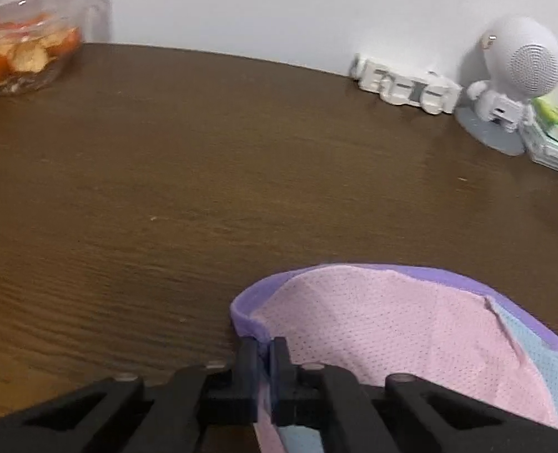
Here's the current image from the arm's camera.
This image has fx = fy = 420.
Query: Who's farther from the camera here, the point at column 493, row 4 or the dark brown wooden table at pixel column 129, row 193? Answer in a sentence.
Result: Of the point at column 493, row 4 and the dark brown wooden table at pixel column 129, row 193, the camera is farther from the point at column 493, row 4.
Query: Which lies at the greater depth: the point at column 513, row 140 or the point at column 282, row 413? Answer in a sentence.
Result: Between the point at column 513, row 140 and the point at column 282, row 413, the more distant from the lens is the point at column 513, row 140.
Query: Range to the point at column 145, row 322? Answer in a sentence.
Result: The depth of the point at column 145, row 322 is 6.9 inches.
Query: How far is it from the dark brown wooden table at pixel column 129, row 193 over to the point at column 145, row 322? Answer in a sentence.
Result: Taking depth into account, the dark brown wooden table at pixel column 129, row 193 and the point at column 145, row 322 are 3.5 inches apart.
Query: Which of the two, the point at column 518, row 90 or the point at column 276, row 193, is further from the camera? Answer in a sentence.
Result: Of the point at column 518, row 90 and the point at column 276, row 193, the one farther from the camera is the point at column 518, row 90.
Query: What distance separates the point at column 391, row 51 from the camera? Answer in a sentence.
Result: The point at column 391, row 51 is at a depth of 15.1 inches.
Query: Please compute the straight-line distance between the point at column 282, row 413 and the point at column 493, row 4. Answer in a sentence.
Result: The actual distance between the point at column 282, row 413 and the point at column 493, row 4 is close to 16.3 inches.
